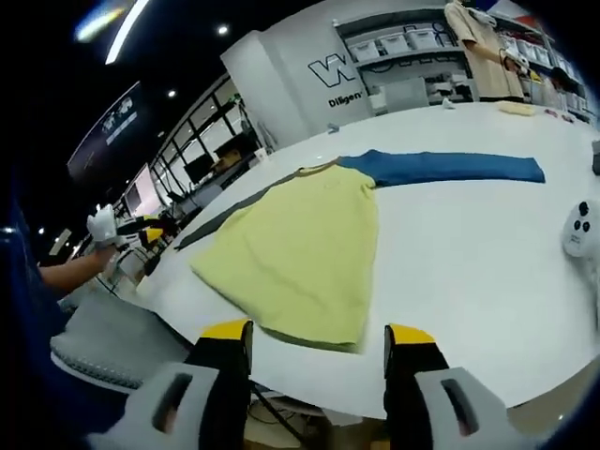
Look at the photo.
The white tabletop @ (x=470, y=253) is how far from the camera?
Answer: I'd estimate 13.6 cm.
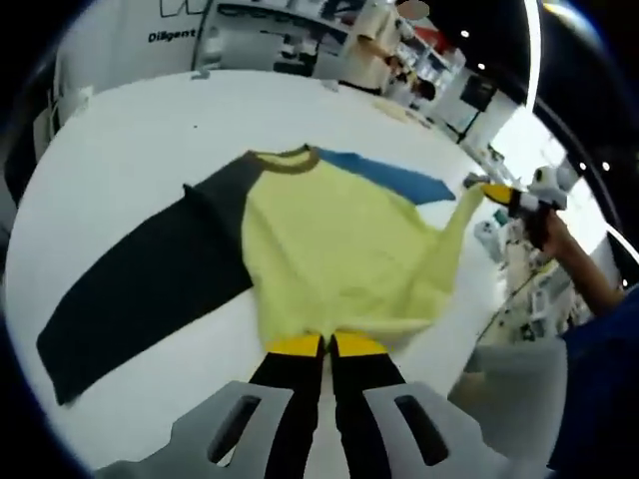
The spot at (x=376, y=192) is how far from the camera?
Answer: I'd estimate 37.9 cm.
